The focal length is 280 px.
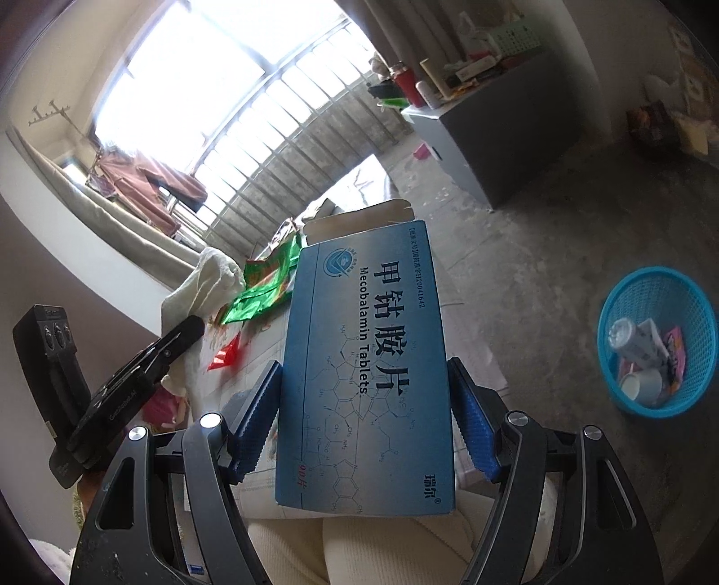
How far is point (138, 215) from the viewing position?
125.7cm

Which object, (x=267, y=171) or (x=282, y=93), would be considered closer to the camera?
(x=282, y=93)

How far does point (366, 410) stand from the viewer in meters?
0.092

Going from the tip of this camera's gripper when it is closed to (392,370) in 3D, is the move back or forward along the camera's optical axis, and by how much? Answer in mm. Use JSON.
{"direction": "back", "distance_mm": 32}

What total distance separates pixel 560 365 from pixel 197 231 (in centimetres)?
269.2

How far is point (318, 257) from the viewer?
0.133m

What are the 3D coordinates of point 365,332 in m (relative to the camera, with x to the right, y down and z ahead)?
(-0.001, 0.014, 0.107)

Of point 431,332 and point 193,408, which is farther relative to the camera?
point 193,408

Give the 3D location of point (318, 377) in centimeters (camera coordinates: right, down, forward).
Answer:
(-1.9, 3.2, 10.3)

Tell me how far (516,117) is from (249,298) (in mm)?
944

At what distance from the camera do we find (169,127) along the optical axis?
153.7 cm

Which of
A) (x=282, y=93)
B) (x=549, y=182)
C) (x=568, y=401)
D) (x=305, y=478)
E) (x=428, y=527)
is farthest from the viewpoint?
(x=282, y=93)

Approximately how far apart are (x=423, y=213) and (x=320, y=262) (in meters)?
1.094

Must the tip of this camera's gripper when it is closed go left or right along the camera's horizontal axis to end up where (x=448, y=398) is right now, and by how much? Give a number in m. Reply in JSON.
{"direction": "right", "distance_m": 0.027}

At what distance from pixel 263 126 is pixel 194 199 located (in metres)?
0.752

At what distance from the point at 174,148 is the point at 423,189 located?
2.095m

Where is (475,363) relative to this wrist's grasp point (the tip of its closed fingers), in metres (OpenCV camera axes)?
(0.082, 0.015, 0.066)

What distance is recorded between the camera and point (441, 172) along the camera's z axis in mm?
1238

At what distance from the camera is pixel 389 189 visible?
43.2 centimetres

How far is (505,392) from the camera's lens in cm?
17.5

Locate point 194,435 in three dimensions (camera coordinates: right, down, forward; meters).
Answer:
(-0.051, 0.041, 0.062)

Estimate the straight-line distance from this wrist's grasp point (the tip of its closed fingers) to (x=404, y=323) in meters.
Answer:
0.038

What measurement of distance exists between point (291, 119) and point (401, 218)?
81.18 inches

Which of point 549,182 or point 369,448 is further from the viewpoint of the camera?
point 549,182

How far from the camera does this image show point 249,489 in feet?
0.833

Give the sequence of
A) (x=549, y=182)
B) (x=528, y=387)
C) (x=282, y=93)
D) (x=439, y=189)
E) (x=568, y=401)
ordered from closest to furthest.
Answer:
(x=568, y=401) < (x=528, y=387) < (x=549, y=182) < (x=439, y=189) < (x=282, y=93)

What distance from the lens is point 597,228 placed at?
56.6cm
